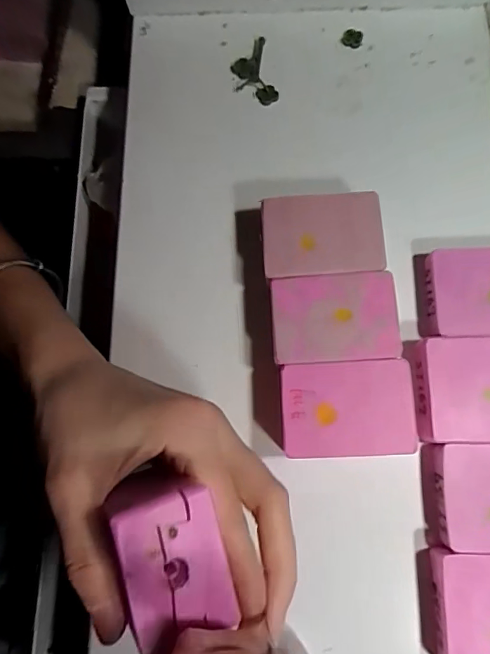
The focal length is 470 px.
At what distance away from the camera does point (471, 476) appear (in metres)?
0.250

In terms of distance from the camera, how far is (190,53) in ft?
1.104

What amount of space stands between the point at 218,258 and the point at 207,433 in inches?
5.68

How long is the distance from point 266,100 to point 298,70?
0.035 meters

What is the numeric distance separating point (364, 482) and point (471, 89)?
27.0cm

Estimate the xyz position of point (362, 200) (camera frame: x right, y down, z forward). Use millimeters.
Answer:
(68, -73, 270)

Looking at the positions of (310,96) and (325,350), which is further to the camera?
(310,96)

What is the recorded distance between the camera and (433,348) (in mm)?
262

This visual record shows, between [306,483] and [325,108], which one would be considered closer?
[306,483]

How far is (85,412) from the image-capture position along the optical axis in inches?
7.55

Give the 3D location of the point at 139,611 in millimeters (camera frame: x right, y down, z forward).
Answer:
(-32, 87, 149)

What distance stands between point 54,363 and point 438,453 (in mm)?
203

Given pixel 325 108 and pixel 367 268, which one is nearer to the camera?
pixel 367 268

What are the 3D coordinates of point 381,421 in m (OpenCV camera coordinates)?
(0.072, 0.050, 0.247)

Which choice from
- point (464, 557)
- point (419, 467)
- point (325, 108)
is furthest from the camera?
point (325, 108)

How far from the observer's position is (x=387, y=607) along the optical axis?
25.3 cm

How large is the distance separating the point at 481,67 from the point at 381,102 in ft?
0.236

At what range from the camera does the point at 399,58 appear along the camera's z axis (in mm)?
324

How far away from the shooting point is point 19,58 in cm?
47.3

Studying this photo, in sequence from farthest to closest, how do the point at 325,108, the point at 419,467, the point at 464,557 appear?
the point at 325,108
the point at 419,467
the point at 464,557

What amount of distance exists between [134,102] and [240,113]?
0.247 ft

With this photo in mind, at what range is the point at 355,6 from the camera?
0.331 m

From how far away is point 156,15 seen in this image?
343mm
